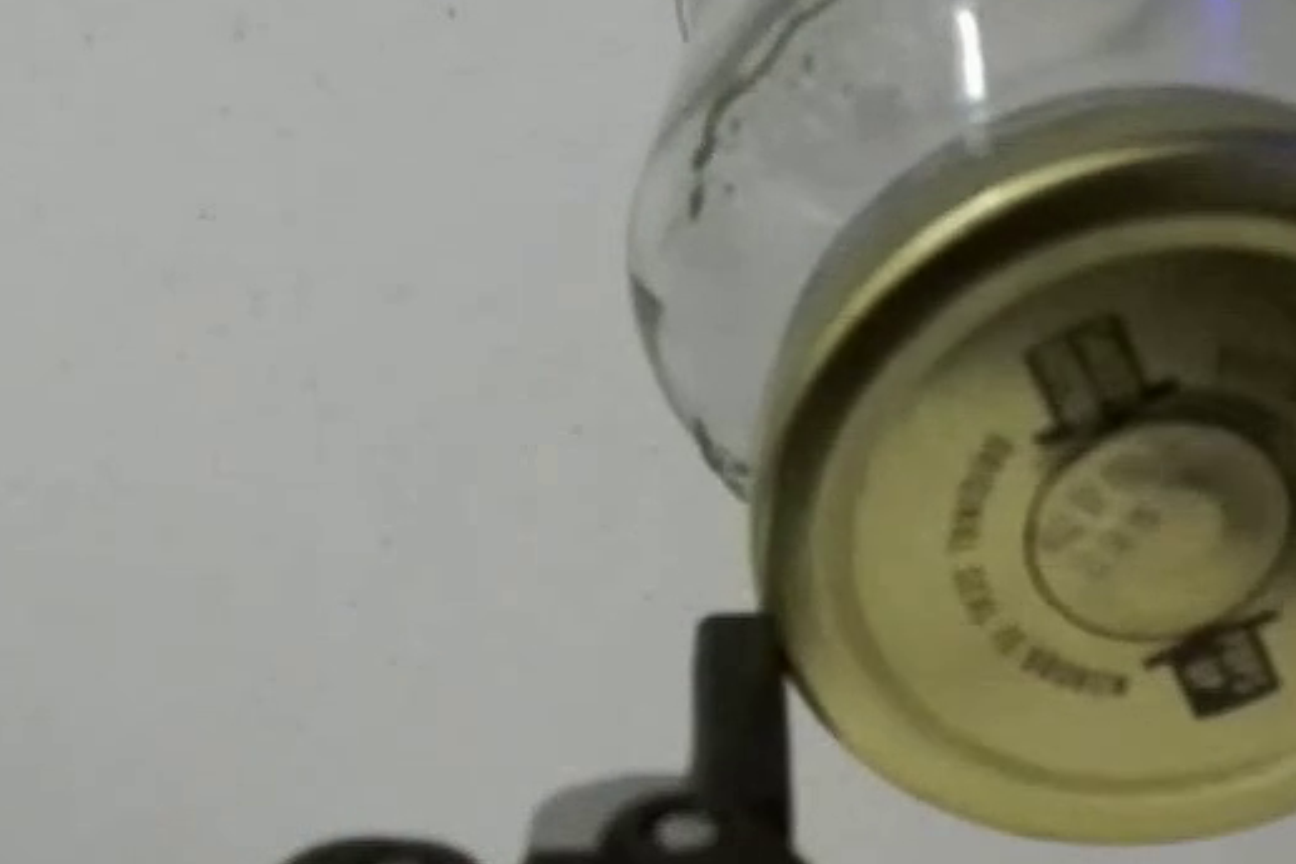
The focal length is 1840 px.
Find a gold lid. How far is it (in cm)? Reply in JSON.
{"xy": [1171, 463], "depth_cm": 14.9}
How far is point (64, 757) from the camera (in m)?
0.39
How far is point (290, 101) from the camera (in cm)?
31.2
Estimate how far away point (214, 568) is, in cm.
36.2
